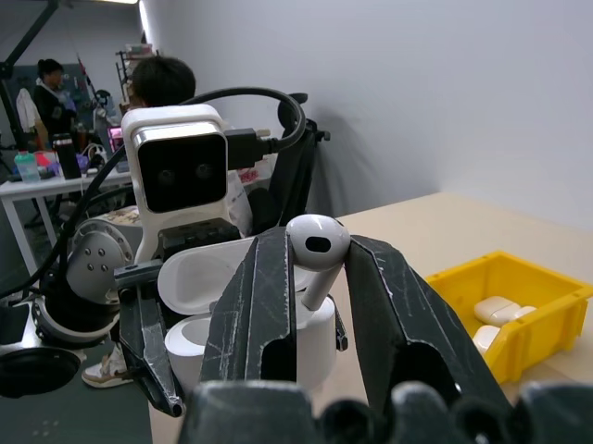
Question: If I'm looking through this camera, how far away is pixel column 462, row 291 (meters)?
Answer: 0.432 m

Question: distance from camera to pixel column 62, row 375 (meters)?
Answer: 0.299 m

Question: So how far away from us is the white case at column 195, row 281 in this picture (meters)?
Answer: 0.130 m

